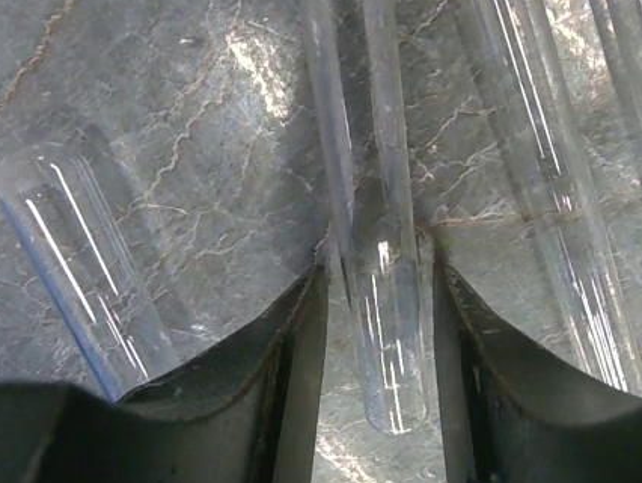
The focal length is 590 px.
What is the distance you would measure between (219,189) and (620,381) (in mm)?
122

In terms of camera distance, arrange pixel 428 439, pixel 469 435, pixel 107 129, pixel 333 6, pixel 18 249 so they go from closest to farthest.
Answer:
pixel 469 435 < pixel 333 6 < pixel 107 129 < pixel 18 249 < pixel 428 439

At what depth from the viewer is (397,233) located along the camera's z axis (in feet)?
0.472

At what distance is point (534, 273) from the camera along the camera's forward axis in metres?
0.146

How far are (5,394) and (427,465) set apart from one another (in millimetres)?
170

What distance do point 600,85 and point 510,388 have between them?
7.9cm

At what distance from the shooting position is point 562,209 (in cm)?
13.6

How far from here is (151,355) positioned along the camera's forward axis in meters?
0.174

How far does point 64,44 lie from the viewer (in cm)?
12.9

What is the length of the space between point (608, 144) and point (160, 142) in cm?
10.2

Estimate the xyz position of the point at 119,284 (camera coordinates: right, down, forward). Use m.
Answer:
(-0.052, 0.011, 0.161)

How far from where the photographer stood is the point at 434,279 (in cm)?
13.8

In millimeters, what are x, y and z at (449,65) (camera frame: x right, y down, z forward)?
(27, -37, 121)

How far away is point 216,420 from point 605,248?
11.5cm

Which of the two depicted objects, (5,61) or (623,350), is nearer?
(5,61)

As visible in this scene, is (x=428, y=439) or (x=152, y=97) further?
(x=428, y=439)

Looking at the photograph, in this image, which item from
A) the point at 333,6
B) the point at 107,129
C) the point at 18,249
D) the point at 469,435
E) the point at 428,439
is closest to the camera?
the point at 469,435

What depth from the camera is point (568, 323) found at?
0.503 feet

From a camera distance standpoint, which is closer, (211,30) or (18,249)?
(211,30)

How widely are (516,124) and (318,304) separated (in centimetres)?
5.9

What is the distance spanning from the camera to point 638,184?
130mm

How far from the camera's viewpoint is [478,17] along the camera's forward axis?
0.115m

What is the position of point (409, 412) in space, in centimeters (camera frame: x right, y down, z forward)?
(2.6, 5.0, 17.6)
